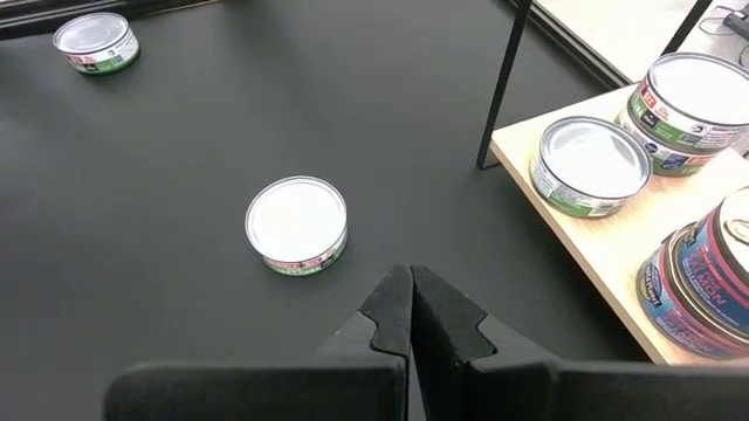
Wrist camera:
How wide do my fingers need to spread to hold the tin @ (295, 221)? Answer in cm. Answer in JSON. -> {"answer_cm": 8.5}
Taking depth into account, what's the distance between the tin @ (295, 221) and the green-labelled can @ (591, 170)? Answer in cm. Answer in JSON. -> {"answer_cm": 24.4}
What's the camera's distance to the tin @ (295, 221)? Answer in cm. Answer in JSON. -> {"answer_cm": 32.5}
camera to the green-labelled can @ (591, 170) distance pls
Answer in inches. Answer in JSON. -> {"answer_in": 11.7}
